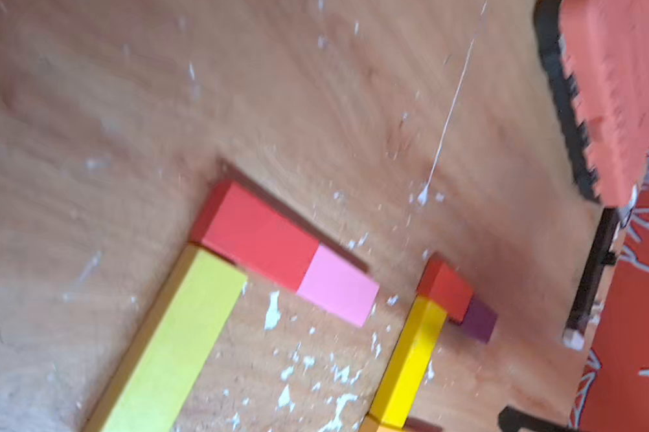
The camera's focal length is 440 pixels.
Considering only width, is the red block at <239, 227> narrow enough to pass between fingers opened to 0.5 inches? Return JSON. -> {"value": false}
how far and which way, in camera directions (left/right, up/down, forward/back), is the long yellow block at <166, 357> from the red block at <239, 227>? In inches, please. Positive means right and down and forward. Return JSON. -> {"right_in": -1.1, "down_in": 2.1, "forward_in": -0.6}
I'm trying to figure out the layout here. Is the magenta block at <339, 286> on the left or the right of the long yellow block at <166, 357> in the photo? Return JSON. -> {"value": "right"}
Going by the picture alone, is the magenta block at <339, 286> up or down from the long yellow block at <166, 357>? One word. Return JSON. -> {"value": "up"}
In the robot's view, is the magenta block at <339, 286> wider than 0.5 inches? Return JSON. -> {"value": true}
